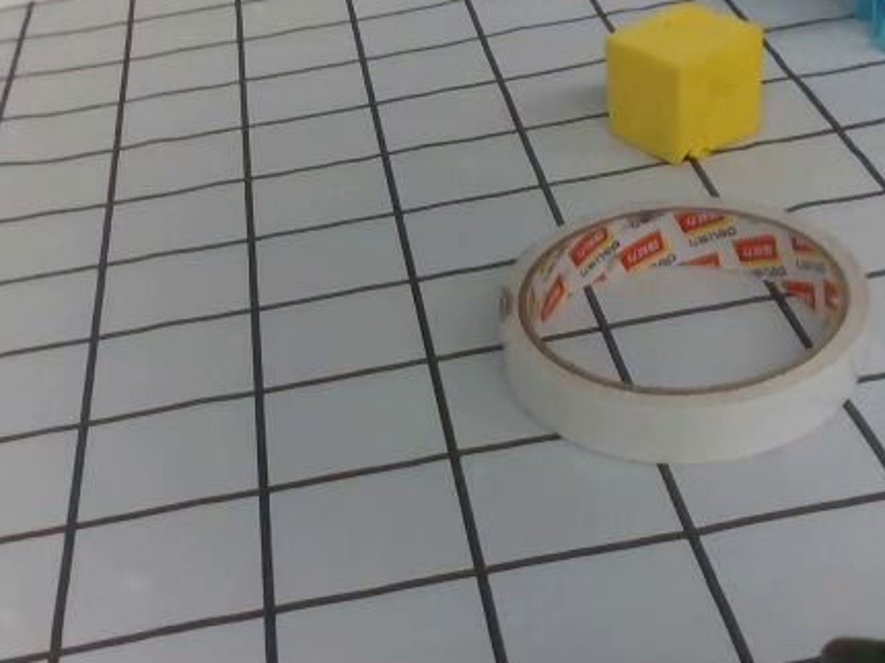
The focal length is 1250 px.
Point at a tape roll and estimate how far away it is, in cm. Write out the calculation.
Location: (643, 423)
Edges: (501, 330), (863, 330)
Span in the image = 863 - 501 = 362 px
Real span ≈ 9.2 cm
Distance = focal length * real span / span in the image = 1250 * 9.2 / 362 = 31.8 cm
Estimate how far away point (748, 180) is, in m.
0.41
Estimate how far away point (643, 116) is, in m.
0.43
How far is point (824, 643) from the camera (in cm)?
26.6
